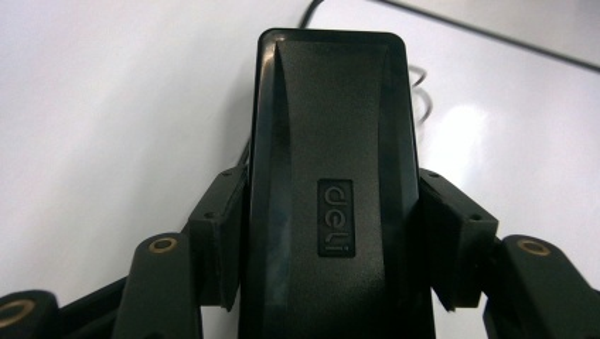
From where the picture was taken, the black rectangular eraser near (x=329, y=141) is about 82mm away.
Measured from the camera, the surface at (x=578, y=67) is 144mm away.
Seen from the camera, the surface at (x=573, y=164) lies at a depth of 126mm.
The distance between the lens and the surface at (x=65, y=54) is 138mm.
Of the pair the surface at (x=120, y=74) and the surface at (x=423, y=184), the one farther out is the surface at (x=120, y=74).
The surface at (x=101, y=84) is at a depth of 134mm.
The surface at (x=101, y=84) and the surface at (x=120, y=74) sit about 9mm from each other.
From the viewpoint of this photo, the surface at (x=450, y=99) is 133mm away.
